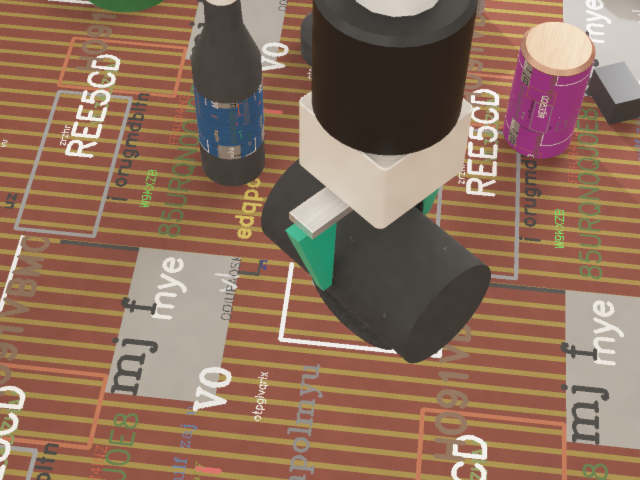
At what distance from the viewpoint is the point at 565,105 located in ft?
3.543

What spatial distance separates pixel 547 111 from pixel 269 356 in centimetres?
33.4

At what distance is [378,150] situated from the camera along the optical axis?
534 millimetres

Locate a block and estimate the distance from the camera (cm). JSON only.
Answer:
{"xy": [615, 92], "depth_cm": 115.4}

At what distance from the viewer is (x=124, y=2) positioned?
123.9 cm

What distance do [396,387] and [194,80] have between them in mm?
311

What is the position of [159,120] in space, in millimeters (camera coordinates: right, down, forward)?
(-155, -116, 1166)

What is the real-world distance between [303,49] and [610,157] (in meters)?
0.318

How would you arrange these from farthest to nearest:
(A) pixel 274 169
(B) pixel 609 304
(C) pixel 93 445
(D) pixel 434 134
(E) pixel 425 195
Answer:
(A) pixel 274 169 > (B) pixel 609 304 > (C) pixel 93 445 > (E) pixel 425 195 > (D) pixel 434 134

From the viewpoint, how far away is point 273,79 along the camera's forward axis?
1.199 metres

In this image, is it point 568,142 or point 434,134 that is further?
point 568,142

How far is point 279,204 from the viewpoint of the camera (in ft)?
2.115

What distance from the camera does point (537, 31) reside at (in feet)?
3.516

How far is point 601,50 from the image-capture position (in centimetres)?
122.8

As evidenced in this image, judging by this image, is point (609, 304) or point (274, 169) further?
point (274, 169)

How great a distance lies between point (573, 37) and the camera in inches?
42.05

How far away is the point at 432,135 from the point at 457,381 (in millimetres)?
503

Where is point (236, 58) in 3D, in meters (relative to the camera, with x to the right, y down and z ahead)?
(-0.069, -0.150, 0.996)
